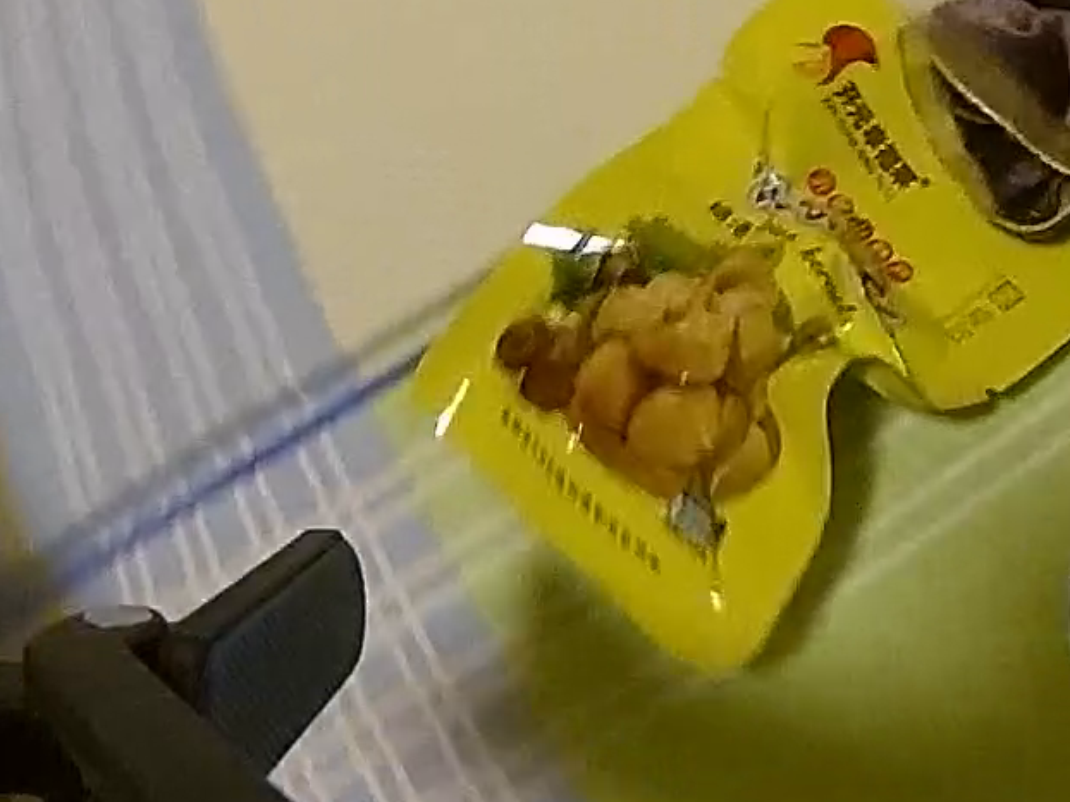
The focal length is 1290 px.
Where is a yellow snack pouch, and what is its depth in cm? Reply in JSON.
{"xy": [651, 353], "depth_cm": 19.7}
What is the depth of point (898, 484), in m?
0.201
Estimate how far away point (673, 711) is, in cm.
19.0
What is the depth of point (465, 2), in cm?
25.1
